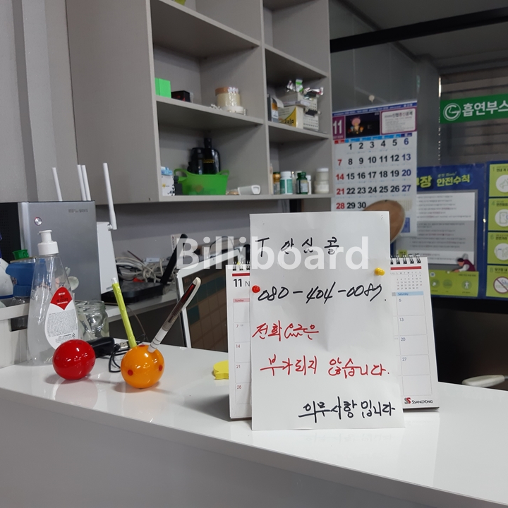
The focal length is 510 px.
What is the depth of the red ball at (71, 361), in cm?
82.1
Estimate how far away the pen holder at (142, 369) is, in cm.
77.4
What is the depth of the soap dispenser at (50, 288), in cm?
92.4
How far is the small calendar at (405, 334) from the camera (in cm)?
66.1
